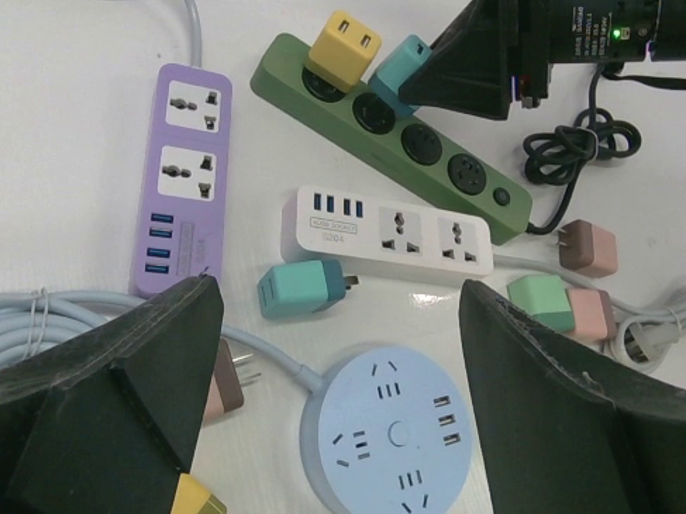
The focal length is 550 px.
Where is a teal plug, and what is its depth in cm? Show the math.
Position in the image: (400, 71)
Opposite edges: (385, 101), (430, 52)
Size in pixels = sqrt((430 - 385)^2 + (101 - 52)^2) = 67 px
Actual size: about 4.7 cm
Distance = focal length * actual size / size in pixels = 550 * 4.7 / 67 = 38.6 cm
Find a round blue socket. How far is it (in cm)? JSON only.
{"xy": [386, 435], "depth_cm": 33.3}
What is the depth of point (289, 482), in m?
0.327
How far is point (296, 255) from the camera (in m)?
0.364
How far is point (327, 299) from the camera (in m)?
0.339
